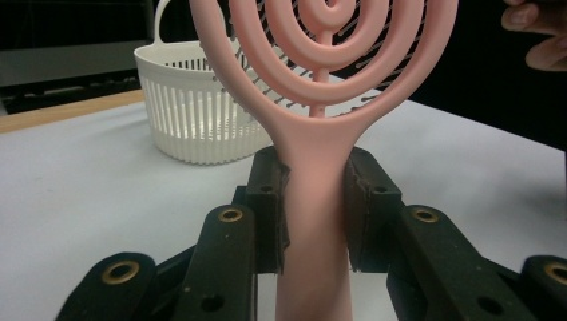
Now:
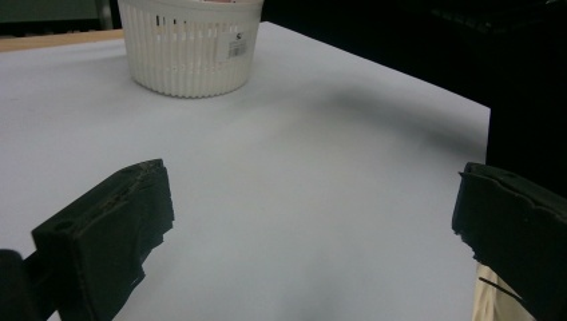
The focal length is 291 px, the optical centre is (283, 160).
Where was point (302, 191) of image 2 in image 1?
hidden
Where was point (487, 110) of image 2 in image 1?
[561, 154]
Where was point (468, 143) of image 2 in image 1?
[547, 204]
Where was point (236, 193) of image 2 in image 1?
hidden
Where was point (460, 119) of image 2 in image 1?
[530, 169]
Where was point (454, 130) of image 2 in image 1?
[524, 185]
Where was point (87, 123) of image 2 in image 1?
[106, 206]
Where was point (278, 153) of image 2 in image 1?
hidden
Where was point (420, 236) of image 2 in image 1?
out of view
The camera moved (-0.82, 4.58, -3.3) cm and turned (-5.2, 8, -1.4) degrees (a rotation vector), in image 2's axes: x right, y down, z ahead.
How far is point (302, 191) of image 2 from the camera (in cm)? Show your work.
In image 1: hidden, so can't triangulate
Estimated depth ≈ 24.1 cm
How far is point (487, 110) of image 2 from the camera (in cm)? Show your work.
In image 1: (561, 154)
Lens distortion: small
Without the rotation = (561, 154) rotated by (5.2, -8, 1.4) degrees = (493, 135)
Disparity in y = 135 - 110 = 25 px
Pixels from centre = 135 - 160 = -25 px
Depth = (focal length * move down - pixels from centre * move ahead) / disparity = (291 * 4.58 - (-25) * (-3.3)) / 25 = (1332.78 - 82.5) / 25 = 1250.28 / 25 = 50.0 cm
